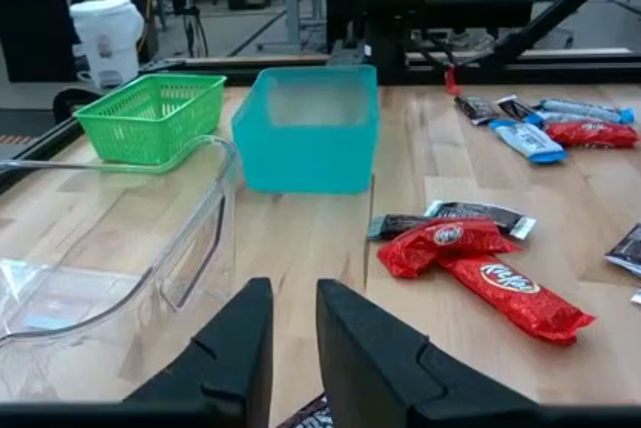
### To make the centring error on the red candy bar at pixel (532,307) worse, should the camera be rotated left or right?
Left.

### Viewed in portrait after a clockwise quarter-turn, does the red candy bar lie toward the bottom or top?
Bottom.

